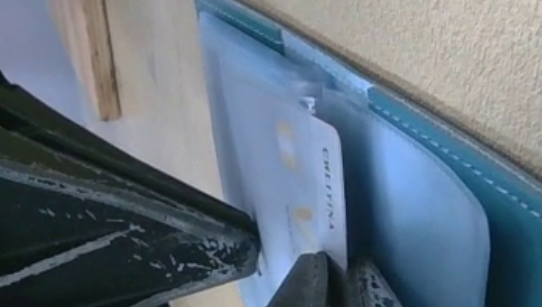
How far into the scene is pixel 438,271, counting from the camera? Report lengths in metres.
Around 0.118 m.
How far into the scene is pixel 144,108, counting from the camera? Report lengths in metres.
Around 0.383 m.
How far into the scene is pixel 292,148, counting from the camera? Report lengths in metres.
Around 0.156 m.
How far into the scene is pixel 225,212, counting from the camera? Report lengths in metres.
Around 0.188 m.
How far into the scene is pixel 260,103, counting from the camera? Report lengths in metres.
Around 0.168 m.
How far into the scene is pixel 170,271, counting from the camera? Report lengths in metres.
Around 0.186 m.
